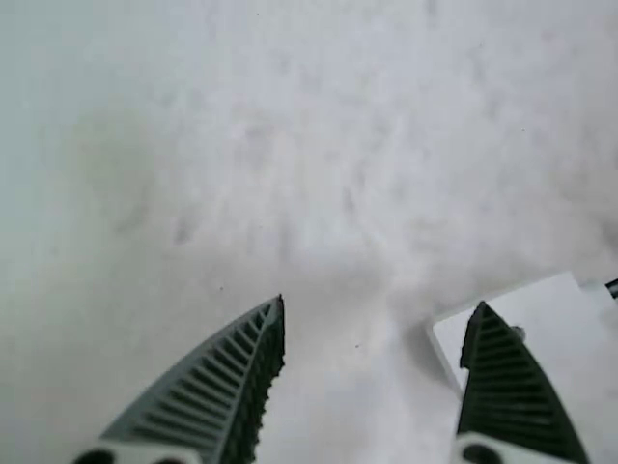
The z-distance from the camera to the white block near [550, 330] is 0.139 meters.
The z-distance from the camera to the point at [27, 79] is 0.182 meters.
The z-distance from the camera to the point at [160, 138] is 0.169 meters.
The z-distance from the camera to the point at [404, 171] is 0.153 meters.
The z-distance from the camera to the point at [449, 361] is 0.140 meters.
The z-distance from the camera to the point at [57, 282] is 0.168 meters.
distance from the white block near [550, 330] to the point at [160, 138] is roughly 0.151 meters
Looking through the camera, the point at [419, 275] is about 0.148 meters away.
